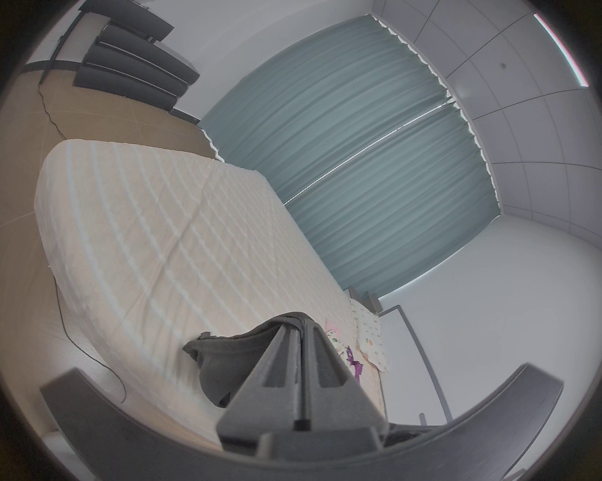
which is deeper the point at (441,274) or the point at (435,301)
The point at (441,274) is further.
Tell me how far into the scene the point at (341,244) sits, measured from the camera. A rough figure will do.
About 186 centimetres from the camera.
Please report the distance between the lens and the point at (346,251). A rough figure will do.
The camera is 188 centimetres from the point at (346,251).
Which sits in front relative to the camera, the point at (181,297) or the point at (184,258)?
The point at (181,297).
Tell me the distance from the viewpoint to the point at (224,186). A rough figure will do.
The camera is 74 centimetres from the point at (224,186).
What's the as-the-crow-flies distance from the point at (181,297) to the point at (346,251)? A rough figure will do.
I get 177 centimetres.
